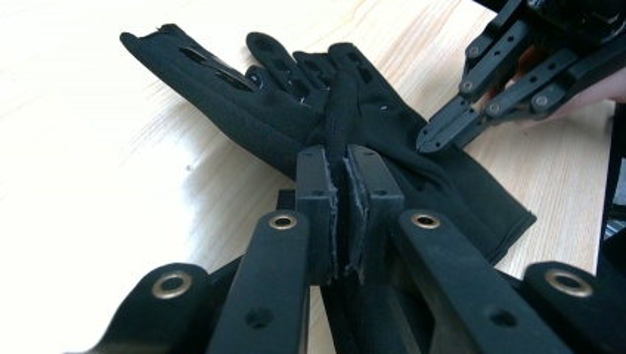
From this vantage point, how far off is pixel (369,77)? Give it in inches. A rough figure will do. 10 in
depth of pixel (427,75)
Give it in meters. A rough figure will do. 0.27 m
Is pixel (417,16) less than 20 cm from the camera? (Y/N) N
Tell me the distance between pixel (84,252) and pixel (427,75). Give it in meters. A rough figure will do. 0.27 m
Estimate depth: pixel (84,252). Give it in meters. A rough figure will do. 0.15 m
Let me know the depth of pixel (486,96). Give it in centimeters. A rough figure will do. 21 cm
